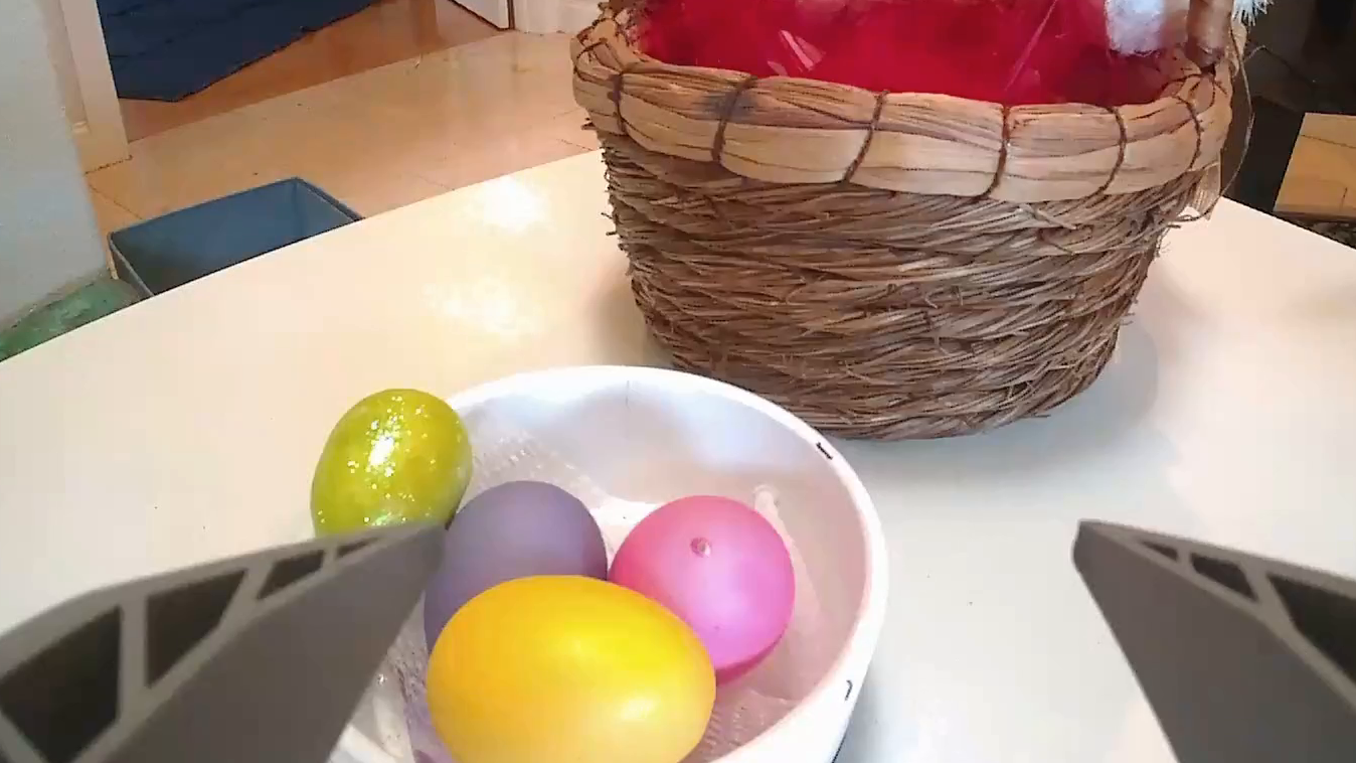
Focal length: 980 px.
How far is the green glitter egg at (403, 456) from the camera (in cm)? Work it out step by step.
True size ≈ 3.5 cm
Edges: (316, 466), (471, 449)
Size in the image = √((471 - 316)² + (466 - 449)²) = 156 px
Distance from the camera = focal length · true size / size in the image = 980 · 3.5 / 156 = 22.0 cm
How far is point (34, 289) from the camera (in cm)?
125.8
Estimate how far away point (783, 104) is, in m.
0.277
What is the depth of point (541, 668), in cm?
17.0
